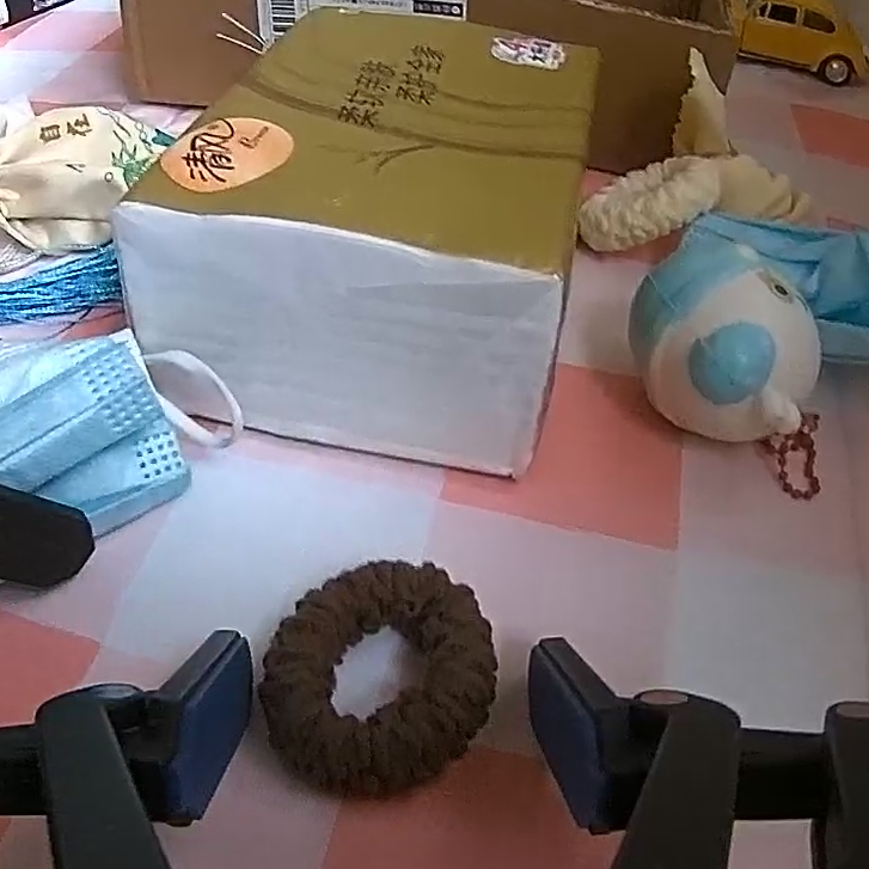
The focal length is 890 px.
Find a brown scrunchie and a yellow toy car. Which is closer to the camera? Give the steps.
Brown scrunchie: at (407, 745), depth ≈ 14.6 cm
Yellow toy car: at (784, 22), depth ≈ 39.1 cm
Compare the depths: 14.6 < 39.1
Answer: brown scrunchie
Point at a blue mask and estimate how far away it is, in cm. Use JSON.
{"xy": [61, 421], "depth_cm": 16.4}
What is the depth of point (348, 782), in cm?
14.7
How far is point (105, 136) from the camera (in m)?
0.273
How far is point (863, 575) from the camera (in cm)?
18.7
